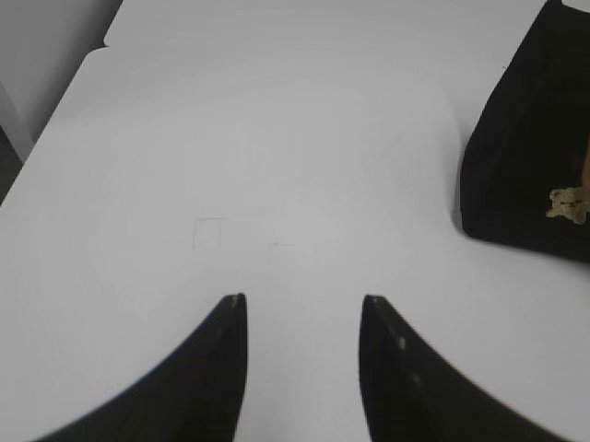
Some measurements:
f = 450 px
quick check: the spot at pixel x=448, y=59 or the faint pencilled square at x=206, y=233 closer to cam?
faint pencilled square at x=206, y=233
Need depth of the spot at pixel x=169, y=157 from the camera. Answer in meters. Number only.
0.50
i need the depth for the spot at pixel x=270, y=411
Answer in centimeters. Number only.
32
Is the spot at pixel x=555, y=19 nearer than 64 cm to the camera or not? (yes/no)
Yes.
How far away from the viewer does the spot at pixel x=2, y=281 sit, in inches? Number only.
16
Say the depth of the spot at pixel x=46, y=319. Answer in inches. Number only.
15
